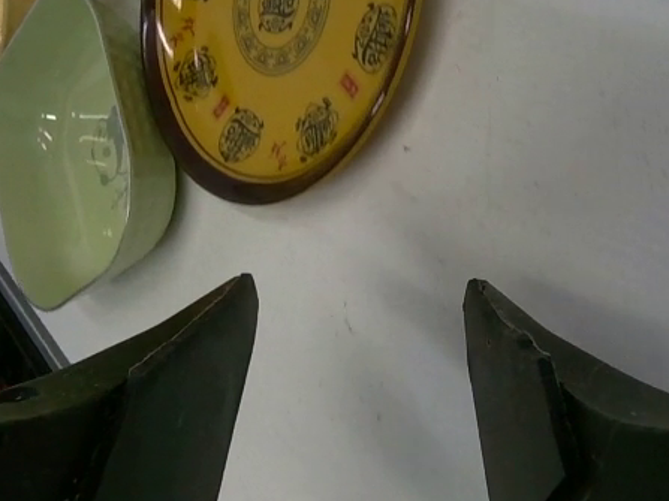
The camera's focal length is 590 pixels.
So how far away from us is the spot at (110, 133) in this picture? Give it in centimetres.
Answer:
32.4 cm
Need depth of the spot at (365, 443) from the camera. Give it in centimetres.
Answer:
21.3 cm
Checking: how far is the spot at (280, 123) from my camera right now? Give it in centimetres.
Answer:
22.6 cm
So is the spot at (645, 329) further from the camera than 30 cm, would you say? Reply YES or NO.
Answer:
NO
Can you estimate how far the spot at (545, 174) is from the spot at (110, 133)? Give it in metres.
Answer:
0.248 m
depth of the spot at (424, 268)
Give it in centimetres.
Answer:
18.9 cm
